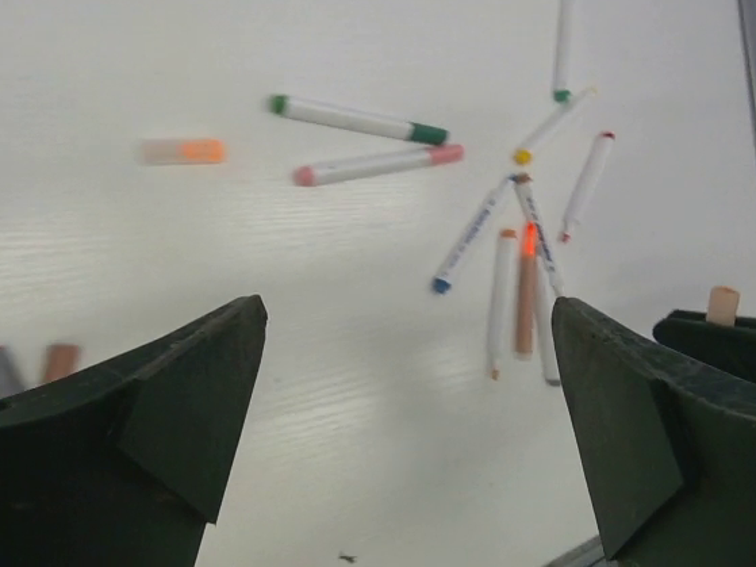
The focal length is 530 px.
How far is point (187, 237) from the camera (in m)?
0.298
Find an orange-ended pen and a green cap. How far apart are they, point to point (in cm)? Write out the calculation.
Orange-ended pen: at (528, 272), depth ≈ 41.6 cm
Green cap: at (429, 134), depth ≈ 37.0 cm
Difference across the image ≈ 12.5 cm
Depth difference = 41.6 − 37.0 = 4.6 cm
Total distance = √(difference across the image² + depth difference²) = √(12.5² + 4.6²) = 13.3 cm
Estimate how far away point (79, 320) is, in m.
0.270
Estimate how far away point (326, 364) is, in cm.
33.4
